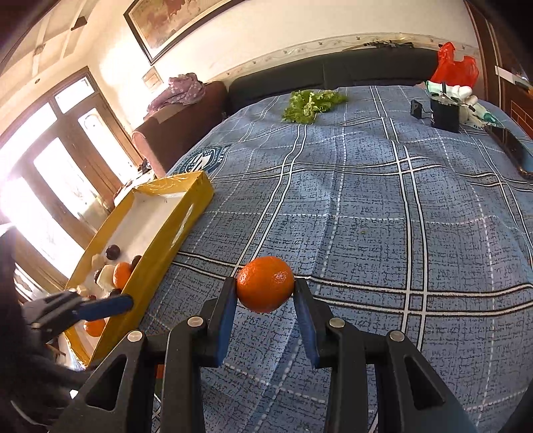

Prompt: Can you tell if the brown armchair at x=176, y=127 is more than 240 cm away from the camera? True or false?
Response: False.

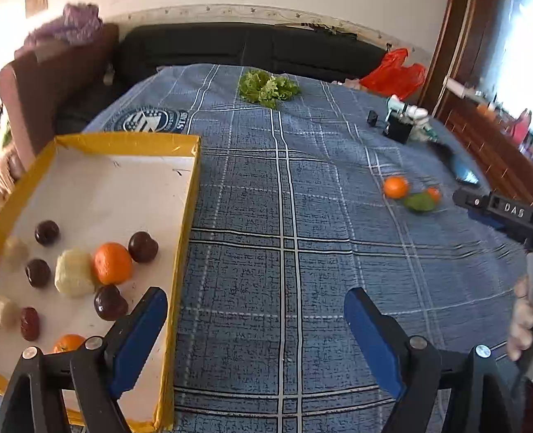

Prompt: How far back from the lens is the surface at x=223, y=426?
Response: 13.3 cm.

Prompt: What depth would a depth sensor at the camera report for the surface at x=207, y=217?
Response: 27.0 cm.

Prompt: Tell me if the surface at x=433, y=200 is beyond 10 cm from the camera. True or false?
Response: True.

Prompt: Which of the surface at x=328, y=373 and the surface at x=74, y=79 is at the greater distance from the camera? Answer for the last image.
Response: The surface at x=74, y=79.

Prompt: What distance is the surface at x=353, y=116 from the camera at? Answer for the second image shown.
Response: 53.1 cm.

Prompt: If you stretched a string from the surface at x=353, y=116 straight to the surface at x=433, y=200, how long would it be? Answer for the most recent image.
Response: 30.4 cm.

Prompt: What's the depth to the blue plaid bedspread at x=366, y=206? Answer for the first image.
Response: 18.4 cm.

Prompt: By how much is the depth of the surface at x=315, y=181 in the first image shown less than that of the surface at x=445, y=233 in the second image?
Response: 7.4 cm.

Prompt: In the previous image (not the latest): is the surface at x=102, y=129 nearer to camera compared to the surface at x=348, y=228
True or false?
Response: False.

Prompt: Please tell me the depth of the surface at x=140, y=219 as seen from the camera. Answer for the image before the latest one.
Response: 34.9 cm.

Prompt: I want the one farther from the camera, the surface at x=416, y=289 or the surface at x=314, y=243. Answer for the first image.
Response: The surface at x=314, y=243.

